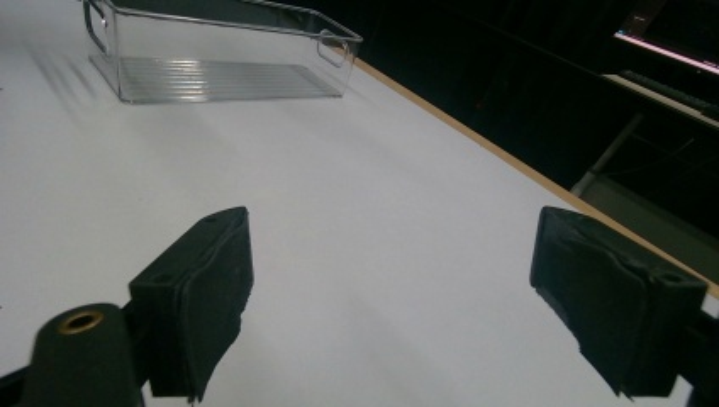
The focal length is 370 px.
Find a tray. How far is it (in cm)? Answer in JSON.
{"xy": [180, 50], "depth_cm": 30.8}
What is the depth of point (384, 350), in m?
0.193
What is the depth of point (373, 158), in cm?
36.0
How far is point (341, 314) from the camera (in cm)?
20.3
